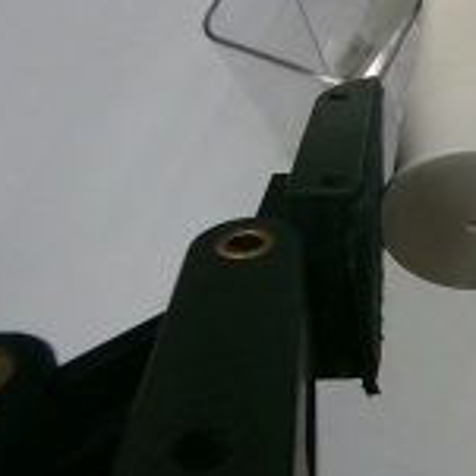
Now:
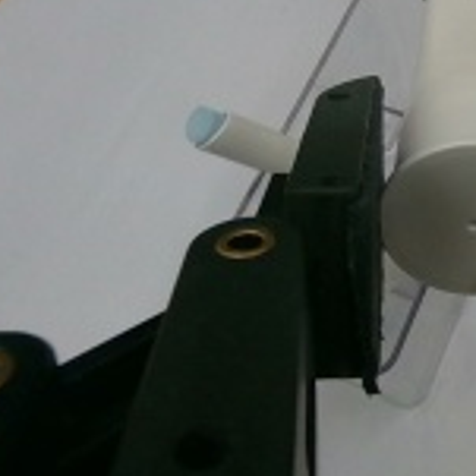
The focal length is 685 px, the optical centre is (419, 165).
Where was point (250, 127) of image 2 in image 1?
out of view
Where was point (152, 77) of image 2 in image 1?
out of view
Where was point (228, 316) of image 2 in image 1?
on the gripper
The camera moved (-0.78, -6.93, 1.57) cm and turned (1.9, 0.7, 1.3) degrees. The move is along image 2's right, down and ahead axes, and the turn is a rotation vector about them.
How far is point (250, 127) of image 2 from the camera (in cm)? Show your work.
Match in image 1: out of view, so can't triangulate
Depth by eye ≈ 18.7 cm
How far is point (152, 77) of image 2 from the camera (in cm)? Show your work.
Match in image 1: out of view, so can't triangulate
Depth by eye ≈ 34.9 cm
